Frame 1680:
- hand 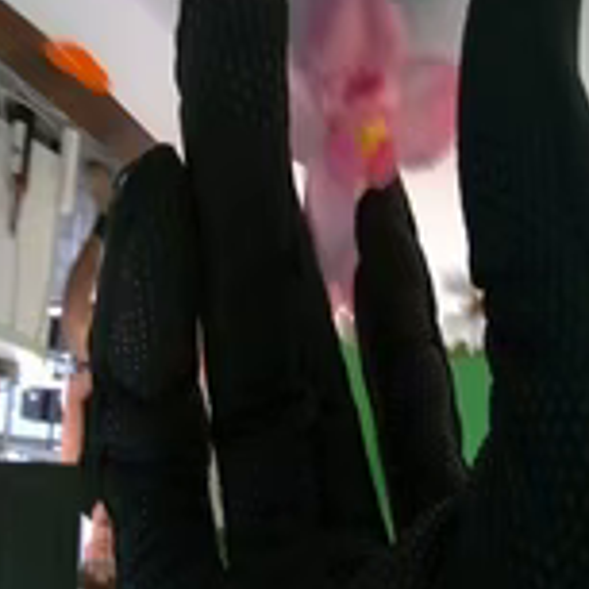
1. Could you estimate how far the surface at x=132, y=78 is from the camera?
0.154 m.
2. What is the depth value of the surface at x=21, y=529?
0.617 m.
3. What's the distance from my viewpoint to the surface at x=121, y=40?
0.140 m.
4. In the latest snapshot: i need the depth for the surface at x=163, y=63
0.147 m.
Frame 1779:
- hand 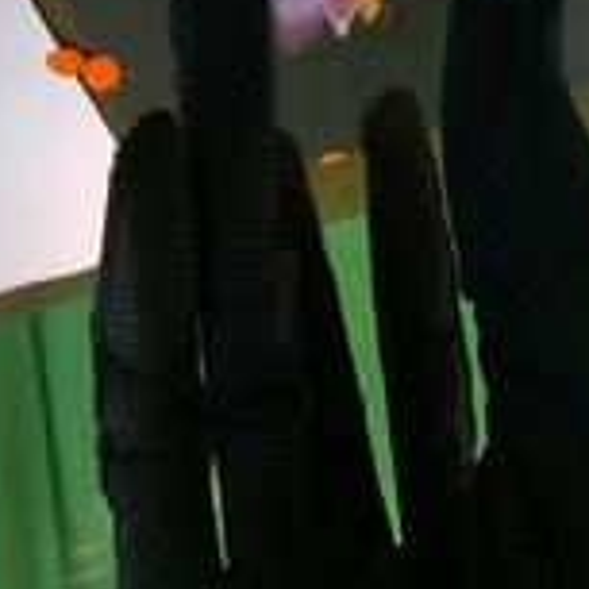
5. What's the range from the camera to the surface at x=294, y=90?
0.244 m.
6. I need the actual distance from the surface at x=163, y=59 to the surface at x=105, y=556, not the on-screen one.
1.182 m.
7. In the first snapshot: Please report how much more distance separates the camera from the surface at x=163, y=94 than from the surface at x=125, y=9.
0.029 m.
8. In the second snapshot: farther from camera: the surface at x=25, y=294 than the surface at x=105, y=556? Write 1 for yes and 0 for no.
0
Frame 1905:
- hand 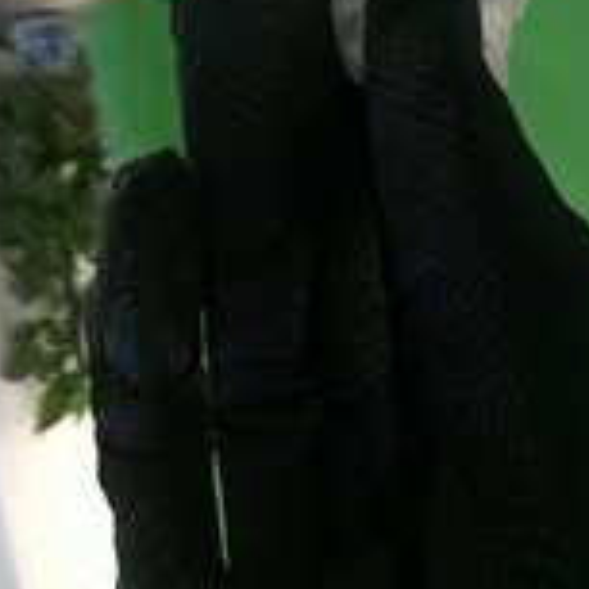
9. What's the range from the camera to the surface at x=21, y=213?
2.651 m.
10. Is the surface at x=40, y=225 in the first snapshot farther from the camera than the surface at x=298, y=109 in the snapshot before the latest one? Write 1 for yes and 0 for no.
1
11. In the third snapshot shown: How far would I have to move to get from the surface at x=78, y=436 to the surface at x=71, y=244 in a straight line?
0.778 m.
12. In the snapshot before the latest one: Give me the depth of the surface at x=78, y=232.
0.312 m.
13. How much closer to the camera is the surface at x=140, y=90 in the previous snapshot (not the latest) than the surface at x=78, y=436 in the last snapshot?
2.819 m.
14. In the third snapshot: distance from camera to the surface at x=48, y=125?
2.641 m.
